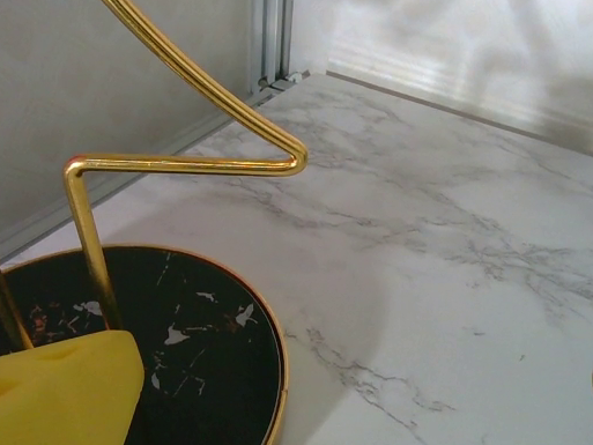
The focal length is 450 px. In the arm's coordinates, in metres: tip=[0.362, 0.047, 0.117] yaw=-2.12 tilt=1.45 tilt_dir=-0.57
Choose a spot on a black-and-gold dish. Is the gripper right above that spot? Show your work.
Black-and-gold dish: at (191, 357)
Spot straight below the gripper: below the picture
Error right in the picture ≈ -0.059 m
Error up in the picture ≈ 0.055 m
Picture right, in the arm's axes = (cos(yaw), sin(yaw)) = (cos(-2.12), sin(-2.12)) = (-0.522, -0.853)
Picture up, in the arm's axes = (-sin(yaw), cos(yaw)) = (0.853, -0.522)
Move = error right * picture right + error up * picture up = -0.059 * (-0.522, -0.853) + 0.055 * (0.853, -0.522) = (0.078, 0.022) m
Goal = tip + move = (0.362, 0.047) + (0.078, 0.022) = (0.440, 0.069) m
Distance to move = sqrt(0.078^2 + 0.022^2) = 0.081 m
Lined up (within 0.02 m)? 0.081 >= 0.02, so no
